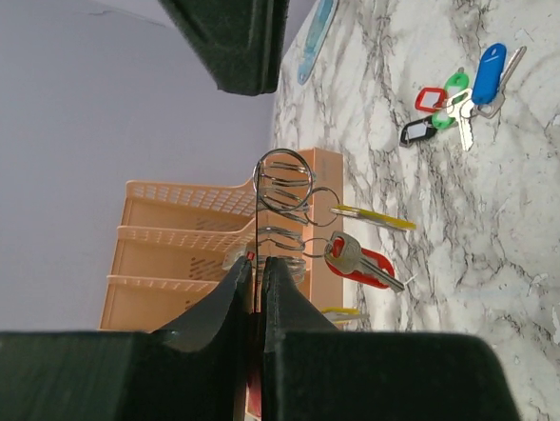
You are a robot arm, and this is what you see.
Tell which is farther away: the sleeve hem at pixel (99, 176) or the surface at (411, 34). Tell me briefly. The camera can't see the sleeve hem from here.
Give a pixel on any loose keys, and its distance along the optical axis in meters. (452, 101), 0.321 m
